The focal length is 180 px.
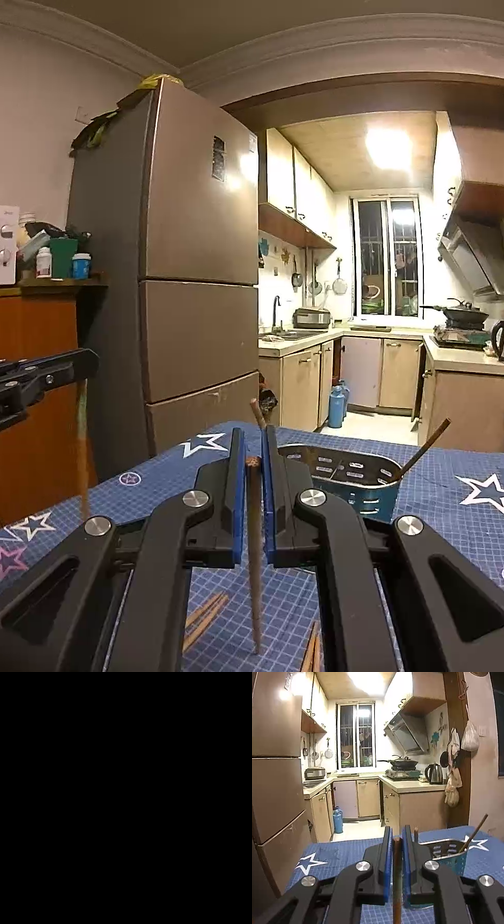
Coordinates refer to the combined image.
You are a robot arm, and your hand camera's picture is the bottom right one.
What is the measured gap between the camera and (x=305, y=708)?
66.64 inches

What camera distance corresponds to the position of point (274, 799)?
2.374 feet

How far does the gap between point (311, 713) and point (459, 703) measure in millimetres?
1737

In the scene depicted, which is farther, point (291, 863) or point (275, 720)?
point (291, 863)

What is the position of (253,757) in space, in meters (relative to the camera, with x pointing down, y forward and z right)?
(-0.152, 0.564, -0.509)

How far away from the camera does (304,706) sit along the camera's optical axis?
164.6 centimetres

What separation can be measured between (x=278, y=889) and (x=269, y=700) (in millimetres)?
849

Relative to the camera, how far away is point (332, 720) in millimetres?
3131

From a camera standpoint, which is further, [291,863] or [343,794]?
[343,794]

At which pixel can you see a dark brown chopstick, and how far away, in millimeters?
(397,915), 119 millimeters

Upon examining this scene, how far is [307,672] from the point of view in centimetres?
151.8

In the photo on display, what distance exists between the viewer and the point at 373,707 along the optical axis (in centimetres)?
326.6

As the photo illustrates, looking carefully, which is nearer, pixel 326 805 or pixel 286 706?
pixel 286 706

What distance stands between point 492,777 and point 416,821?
33.43 inches

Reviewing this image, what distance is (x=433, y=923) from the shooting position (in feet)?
0.932

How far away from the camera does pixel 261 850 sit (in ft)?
1.949

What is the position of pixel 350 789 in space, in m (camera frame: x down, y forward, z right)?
(-0.145, 2.964, -0.475)

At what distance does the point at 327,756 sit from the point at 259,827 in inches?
112.45
